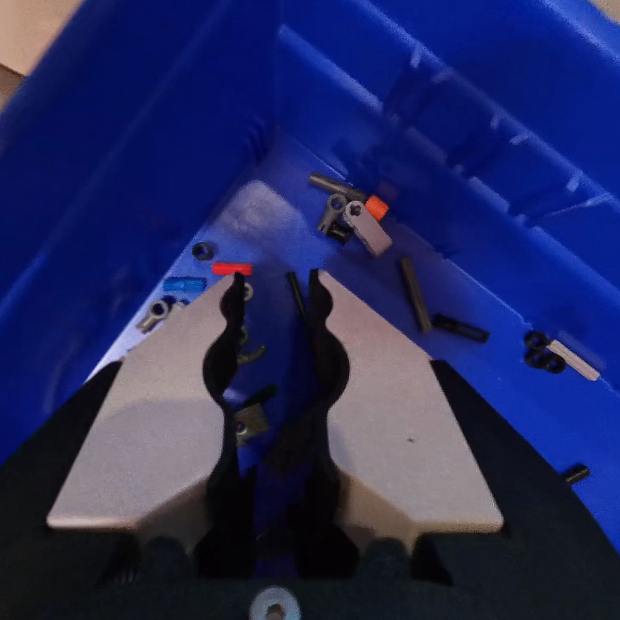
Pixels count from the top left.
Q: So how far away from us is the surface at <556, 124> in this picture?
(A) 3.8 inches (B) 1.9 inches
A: (A) 3.8 inches
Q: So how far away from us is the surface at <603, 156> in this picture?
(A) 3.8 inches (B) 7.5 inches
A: (A) 3.8 inches
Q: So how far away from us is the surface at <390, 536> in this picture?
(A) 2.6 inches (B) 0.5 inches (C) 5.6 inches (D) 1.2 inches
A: (A) 2.6 inches
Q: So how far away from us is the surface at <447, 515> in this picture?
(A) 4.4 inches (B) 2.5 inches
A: (B) 2.5 inches
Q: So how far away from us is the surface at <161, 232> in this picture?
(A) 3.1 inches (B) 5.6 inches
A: (B) 5.6 inches
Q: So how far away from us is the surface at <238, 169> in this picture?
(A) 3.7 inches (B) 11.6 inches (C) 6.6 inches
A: (C) 6.6 inches
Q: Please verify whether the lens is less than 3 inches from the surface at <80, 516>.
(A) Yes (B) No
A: (A) Yes
